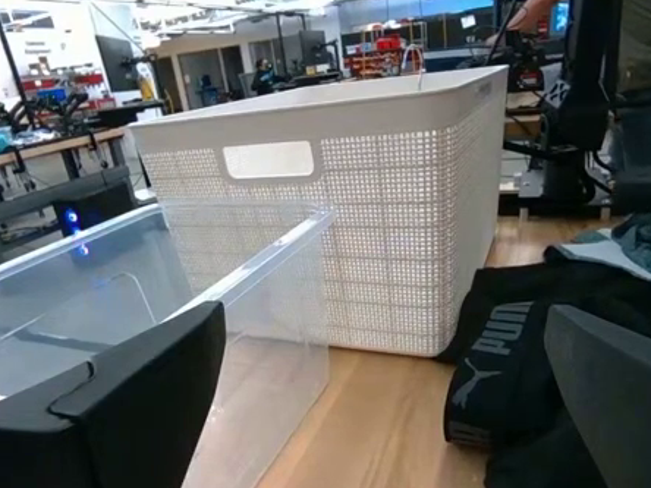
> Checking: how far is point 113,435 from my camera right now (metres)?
0.065 metres
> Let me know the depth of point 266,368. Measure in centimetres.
29.6 centimetres
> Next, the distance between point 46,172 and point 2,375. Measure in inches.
120.4 inches
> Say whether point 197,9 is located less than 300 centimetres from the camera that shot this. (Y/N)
N
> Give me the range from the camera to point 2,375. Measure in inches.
12.0 inches
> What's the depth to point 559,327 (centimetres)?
9.9 centimetres
